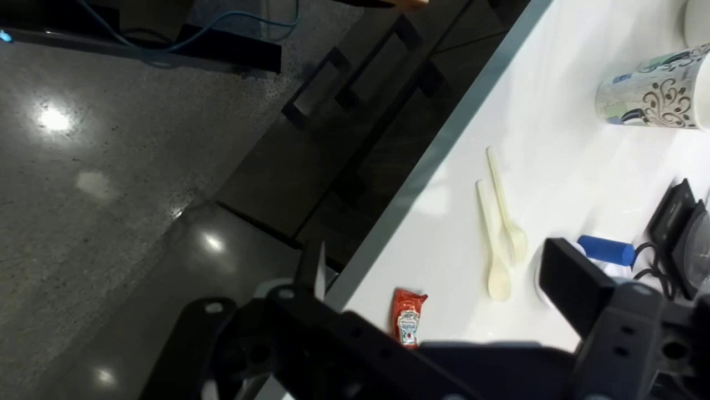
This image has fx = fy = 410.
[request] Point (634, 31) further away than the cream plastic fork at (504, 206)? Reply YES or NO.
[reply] YES.
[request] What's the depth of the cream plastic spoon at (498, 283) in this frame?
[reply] 0.473 meters.
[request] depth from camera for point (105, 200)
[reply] 1.005 meters.
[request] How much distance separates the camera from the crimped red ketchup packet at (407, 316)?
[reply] 0.406 meters.
